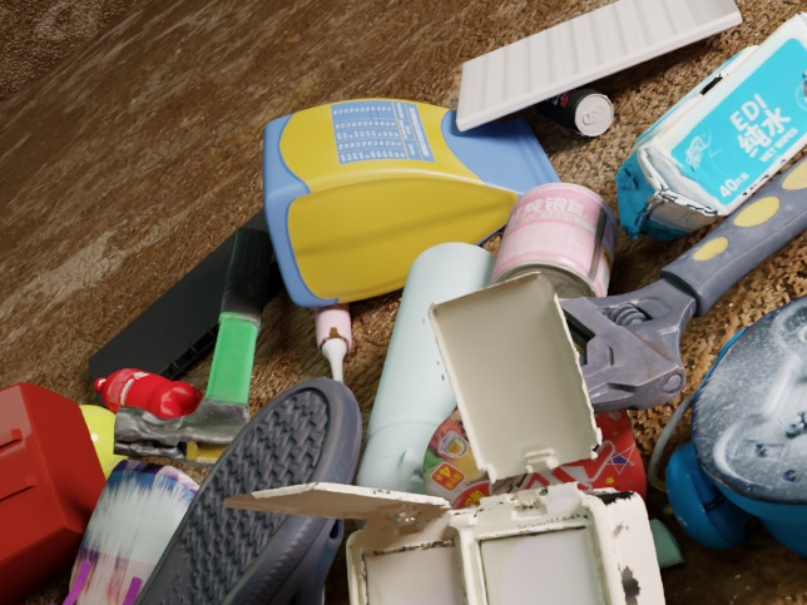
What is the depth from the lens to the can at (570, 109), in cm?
84.6
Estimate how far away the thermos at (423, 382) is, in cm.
64.7
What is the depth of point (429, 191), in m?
0.80
